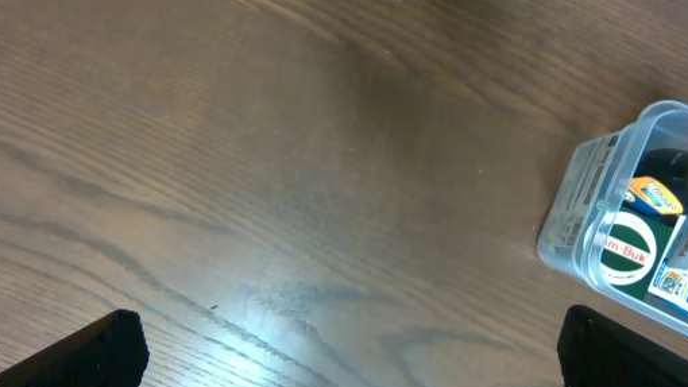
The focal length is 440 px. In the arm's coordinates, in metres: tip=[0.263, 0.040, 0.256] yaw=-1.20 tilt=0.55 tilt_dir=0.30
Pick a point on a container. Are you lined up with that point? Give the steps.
Container: pixel (669, 127)
Going straight down, the gripper lands at: (325, 248)
Gap right in the image ≈ 0.229 m
Gap up in the image ≈ 0.087 m
Image right, in the arm's axes = (cos(yaw), sin(yaw)) = (cos(-1.20), sin(-1.20)) = (0.362, -0.932)
Image up, in the arm's axes = (-sin(yaw), cos(yaw)) = (0.932, 0.362)
Move = gap right × image right + gap up × image up = 0.229 × (0.362, -0.932) + 0.087 × (0.932, 0.362) = (0.164, -0.182) m
New position = tip + move = (0.263, 0.040) + (0.164, -0.182) = (0.427, -0.142) m
Length of the move = √(0.164² + (-0.182)²) = 0.245 m
Lined up (within 0.02 m)? 0.245 ≥ 0.02, so no
